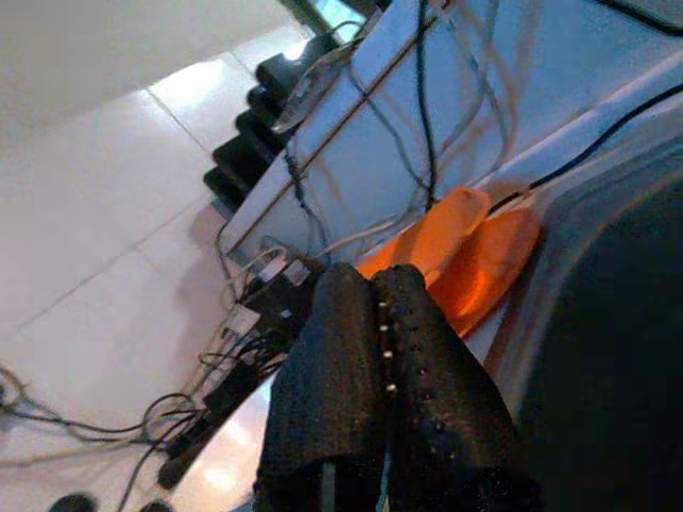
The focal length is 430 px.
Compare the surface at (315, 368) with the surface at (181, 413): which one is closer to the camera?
the surface at (315, 368)
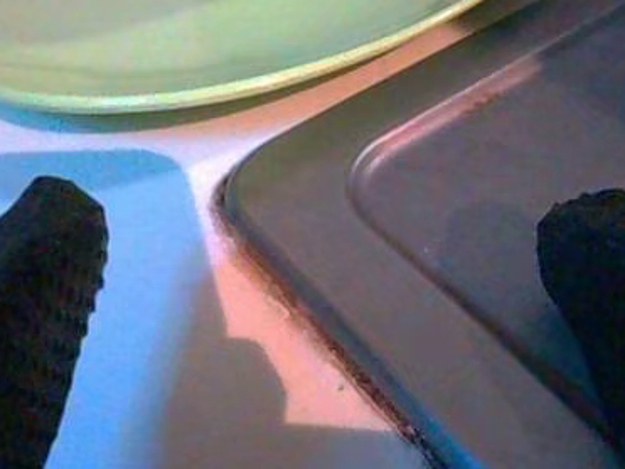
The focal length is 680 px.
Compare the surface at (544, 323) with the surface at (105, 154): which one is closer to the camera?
the surface at (544, 323)
